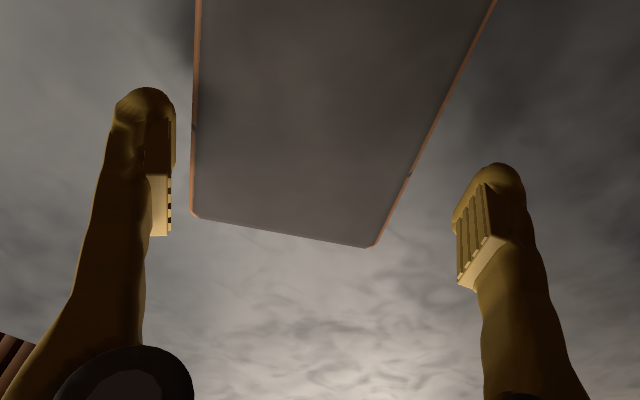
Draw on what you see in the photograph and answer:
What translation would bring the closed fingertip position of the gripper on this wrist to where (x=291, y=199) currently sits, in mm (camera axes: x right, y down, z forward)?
(-13, 13, 10)

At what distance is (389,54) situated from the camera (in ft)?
0.360

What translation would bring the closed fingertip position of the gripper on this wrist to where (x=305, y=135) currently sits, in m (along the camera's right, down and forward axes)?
(-0.007, -0.008, -0.008)

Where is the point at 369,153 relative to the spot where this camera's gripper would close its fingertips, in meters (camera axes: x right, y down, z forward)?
(0.014, -0.002, -0.004)

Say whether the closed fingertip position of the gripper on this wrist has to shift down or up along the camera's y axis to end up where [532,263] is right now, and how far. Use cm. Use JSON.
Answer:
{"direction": "down", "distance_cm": 3.0}

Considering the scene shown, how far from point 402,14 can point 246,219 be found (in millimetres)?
91

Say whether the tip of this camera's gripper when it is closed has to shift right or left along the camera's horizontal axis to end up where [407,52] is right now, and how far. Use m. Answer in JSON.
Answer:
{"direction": "right", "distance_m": 0.022}

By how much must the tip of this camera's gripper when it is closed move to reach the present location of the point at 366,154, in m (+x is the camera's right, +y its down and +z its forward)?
(0.013, -0.002, -0.004)

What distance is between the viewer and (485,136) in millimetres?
160

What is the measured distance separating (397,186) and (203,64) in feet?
0.250

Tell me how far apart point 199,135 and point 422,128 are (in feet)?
0.240

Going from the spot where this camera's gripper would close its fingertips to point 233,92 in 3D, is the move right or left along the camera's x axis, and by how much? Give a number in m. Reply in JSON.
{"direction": "left", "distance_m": 0.029}

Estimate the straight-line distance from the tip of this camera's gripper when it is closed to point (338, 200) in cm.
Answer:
1.7

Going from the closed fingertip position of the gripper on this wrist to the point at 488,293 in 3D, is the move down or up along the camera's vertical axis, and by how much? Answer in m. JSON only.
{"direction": "down", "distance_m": 0.039}

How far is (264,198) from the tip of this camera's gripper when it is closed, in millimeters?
28

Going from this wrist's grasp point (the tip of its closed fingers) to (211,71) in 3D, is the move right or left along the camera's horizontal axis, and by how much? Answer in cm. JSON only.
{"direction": "left", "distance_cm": 3.4}

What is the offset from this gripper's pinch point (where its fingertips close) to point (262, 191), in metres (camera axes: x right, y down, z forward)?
(-0.024, 0.010, 0.007)

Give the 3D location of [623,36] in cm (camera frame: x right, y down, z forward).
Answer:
(10.5, -5.7, 13.4)

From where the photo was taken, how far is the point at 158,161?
9.6 cm

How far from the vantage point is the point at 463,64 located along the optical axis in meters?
0.113
